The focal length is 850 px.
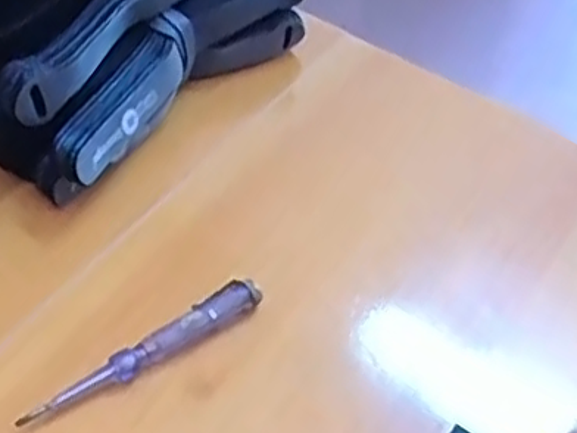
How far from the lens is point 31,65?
0.399 metres

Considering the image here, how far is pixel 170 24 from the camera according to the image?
1.506 feet

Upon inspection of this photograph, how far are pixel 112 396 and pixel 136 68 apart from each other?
0.565ft

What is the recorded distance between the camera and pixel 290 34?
512mm

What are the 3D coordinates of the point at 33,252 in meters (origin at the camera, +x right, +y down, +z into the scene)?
(-0.126, 0.018, 0.415)

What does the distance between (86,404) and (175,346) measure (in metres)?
0.045

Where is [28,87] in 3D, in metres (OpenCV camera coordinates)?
(-0.122, -0.061, 0.394)

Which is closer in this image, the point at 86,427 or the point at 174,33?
the point at 86,427

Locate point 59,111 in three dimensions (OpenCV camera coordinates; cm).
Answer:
(-11.1, -5.1, 40.8)

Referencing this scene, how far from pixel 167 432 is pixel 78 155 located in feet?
0.449

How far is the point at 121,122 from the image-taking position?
42.7cm

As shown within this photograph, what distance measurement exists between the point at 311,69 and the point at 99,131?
0.170 meters

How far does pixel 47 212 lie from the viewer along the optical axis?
1.395ft

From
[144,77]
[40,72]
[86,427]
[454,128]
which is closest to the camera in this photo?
[86,427]

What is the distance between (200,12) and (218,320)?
189 millimetres

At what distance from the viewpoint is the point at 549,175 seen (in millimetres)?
493

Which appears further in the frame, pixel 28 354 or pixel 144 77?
pixel 144 77

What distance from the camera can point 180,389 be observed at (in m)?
0.373

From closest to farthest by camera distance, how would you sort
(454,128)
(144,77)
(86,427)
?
(86,427) → (144,77) → (454,128)

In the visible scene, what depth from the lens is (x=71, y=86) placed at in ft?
1.340

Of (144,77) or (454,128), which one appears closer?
(144,77)

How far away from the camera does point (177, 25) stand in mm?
462

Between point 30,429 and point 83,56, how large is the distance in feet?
0.585
